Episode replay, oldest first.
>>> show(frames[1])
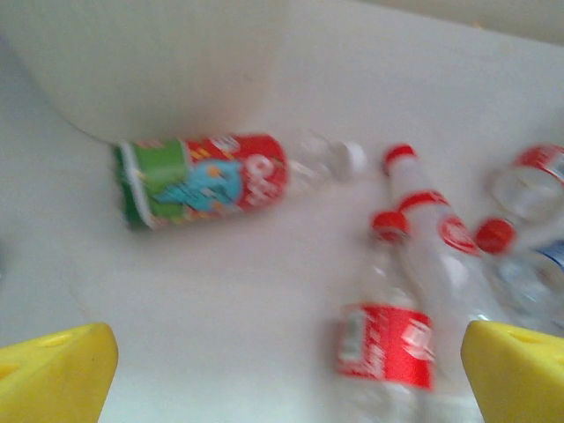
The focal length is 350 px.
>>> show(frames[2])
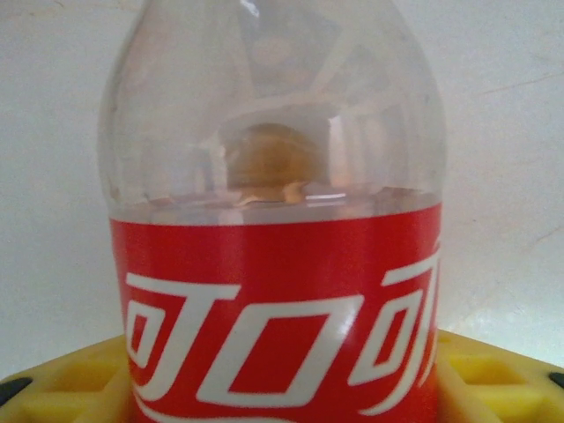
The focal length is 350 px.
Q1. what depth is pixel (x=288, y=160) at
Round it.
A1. Its depth is about 10 centimetres.

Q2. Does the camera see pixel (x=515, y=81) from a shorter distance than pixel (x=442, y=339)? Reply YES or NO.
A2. NO.

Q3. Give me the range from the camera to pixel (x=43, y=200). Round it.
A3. Roughly 10 centimetres from the viewpoint.

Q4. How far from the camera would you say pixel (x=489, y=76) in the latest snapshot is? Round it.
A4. Looks like 10 centimetres.

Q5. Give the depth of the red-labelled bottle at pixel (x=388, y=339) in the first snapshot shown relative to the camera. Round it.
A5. Looks like 22 centimetres.

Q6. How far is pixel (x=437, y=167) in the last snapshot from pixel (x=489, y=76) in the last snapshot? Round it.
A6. I'd say 3 centimetres.

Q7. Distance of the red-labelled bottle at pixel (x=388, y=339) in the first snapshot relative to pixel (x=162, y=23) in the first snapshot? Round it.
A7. I'd say 23 centimetres.

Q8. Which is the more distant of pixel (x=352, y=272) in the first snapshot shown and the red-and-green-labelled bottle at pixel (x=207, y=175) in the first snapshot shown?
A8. It would be pixel (x=352, y=272) in the first snapshot shown.

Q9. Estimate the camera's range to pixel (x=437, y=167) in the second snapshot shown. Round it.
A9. It's 10 centimetres away.

